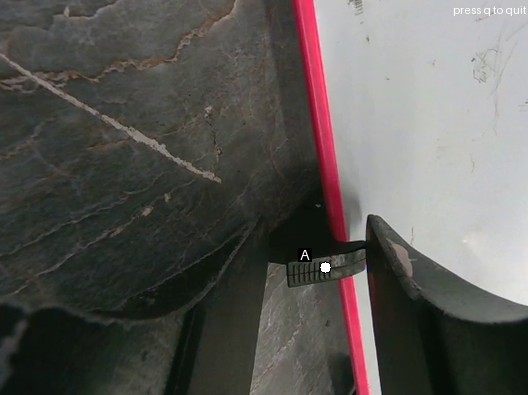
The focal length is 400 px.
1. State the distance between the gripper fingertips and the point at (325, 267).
The point at (325, 267) lies roughly 1.6 centimeters from the fingertips.
